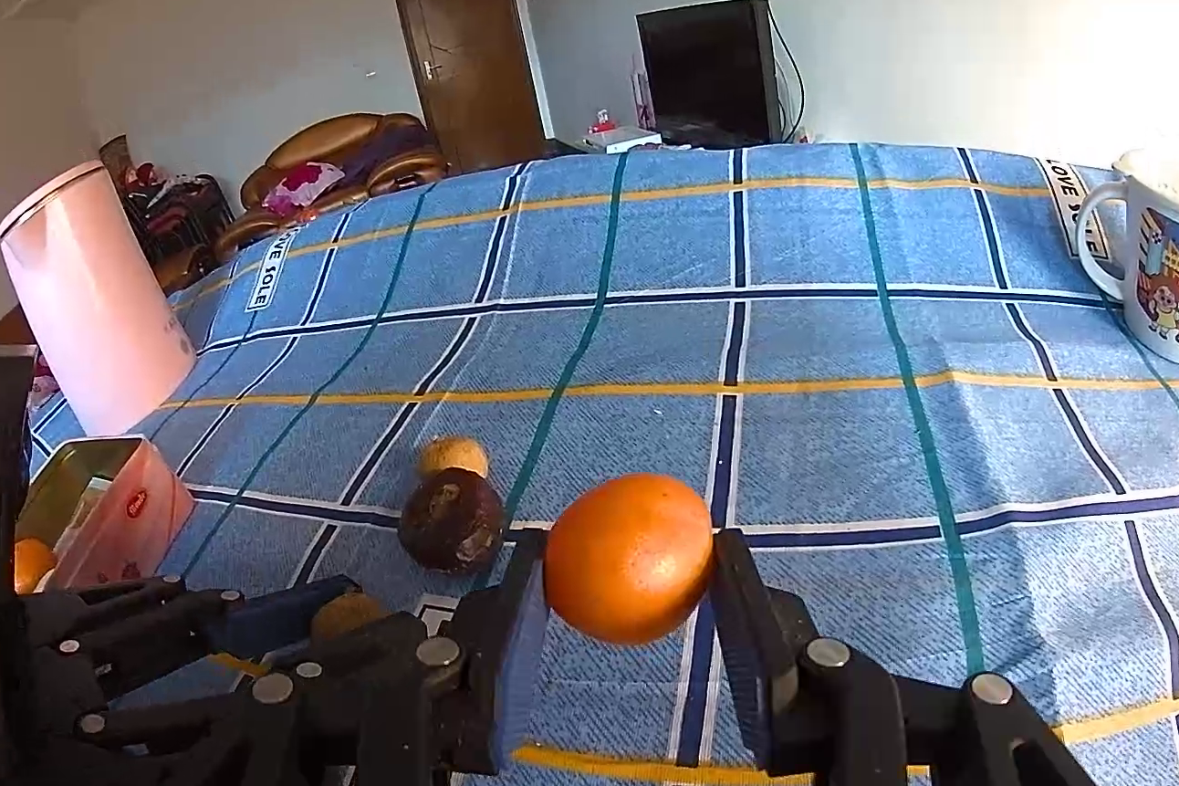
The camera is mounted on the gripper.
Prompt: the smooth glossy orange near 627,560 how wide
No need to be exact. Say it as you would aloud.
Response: Thirty-two millimetres.

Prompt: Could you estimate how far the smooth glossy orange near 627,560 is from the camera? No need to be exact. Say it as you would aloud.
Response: One hundred two millimetres.

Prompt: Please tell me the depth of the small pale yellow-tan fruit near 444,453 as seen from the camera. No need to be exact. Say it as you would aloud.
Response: Two hundred three millimetres.

